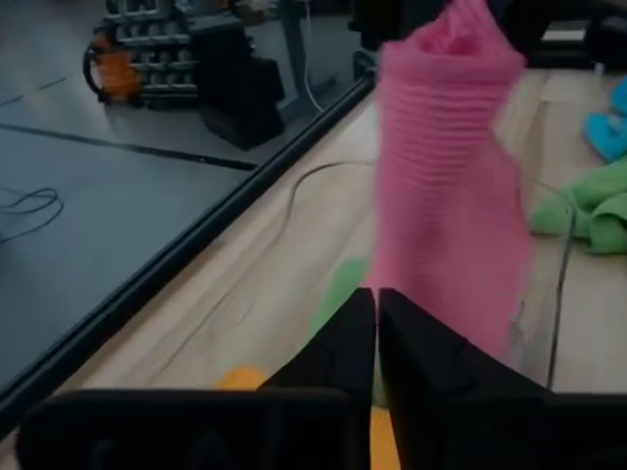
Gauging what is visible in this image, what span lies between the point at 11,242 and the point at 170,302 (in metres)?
2.314

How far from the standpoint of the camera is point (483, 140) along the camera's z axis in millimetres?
105

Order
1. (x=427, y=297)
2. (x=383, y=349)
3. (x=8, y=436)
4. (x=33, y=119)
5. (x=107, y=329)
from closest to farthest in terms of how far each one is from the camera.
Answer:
(x=383, y=349), (x=427, y=297), (x=8, y=436), (x=107, y=329), (x=33, y=119)

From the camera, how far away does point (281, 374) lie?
0.064 meters

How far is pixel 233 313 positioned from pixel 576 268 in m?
0.273

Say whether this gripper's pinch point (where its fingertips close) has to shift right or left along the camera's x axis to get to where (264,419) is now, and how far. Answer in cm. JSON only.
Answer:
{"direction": "left", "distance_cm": 2.2}

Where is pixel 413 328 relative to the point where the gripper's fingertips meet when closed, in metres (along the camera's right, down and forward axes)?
(0.001, -0.002, -0.029)

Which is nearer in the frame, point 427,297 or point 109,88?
point 427,297

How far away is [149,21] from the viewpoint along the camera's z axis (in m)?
2.976

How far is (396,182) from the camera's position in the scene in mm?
112

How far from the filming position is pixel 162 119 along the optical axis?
3203mm

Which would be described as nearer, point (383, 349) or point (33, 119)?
point (383, 349)

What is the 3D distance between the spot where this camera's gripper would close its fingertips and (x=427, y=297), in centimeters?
2.4

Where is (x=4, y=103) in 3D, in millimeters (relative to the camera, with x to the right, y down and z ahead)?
(-2740, -1167, 3942)

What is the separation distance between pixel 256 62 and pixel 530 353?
248.4 centimetres

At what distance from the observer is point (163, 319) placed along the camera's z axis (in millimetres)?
358

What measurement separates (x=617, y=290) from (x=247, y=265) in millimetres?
297

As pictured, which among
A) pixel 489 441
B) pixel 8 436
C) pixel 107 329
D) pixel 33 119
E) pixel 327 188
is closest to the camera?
pixel 489 441

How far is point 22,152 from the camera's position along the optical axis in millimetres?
3129

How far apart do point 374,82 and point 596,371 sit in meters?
0.544

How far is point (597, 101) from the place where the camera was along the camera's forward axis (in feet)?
1.662

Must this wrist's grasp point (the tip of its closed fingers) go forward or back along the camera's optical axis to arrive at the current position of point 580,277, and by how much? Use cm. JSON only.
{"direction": "forward", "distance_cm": 19.5}

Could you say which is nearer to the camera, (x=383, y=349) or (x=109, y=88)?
(x=383, y=349)

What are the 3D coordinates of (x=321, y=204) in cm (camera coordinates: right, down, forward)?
(1.0, -3.2, 44.6)

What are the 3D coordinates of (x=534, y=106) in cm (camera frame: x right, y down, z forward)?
(28.6, -16.7, 52.6)

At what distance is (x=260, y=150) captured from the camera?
2.529m

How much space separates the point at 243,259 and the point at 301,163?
0.175 m
